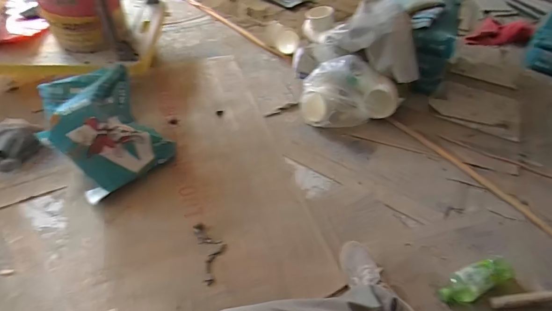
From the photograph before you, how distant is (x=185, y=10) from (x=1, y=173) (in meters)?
1.223

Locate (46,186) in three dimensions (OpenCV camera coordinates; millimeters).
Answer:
(-739, 100, 1110)

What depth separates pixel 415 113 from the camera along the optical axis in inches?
50.35

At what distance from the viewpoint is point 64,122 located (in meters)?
0.936

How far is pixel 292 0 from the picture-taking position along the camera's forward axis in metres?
1.929

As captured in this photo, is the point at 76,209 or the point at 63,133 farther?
the point at 76,209

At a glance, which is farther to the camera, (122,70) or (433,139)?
(433,139)

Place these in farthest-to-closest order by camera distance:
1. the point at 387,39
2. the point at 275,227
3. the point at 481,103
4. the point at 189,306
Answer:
the point at 481,103 → the point at 387,39 → the point at 275,227 → the point at 189,306

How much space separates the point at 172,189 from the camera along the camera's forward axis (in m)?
1.106

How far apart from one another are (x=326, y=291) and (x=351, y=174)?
411 millimetres

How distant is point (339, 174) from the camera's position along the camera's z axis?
1.163 m

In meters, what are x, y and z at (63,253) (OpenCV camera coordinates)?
(-0.590, 0.272, 0.955)

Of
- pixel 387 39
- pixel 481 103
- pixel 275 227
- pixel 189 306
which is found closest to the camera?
pixel 189 306

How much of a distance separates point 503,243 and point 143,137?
43.26 inches

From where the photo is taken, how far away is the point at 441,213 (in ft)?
3.328

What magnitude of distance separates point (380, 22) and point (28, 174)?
126.3cm

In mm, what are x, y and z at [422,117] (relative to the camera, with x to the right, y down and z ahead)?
(543, -142, 1279)

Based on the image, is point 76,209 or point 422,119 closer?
point 76,209

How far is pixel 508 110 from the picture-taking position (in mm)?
1223

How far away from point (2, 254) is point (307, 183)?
89.3 cm

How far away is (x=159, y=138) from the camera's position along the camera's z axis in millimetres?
1111

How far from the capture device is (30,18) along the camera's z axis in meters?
1.397

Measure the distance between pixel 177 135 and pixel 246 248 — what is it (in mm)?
525
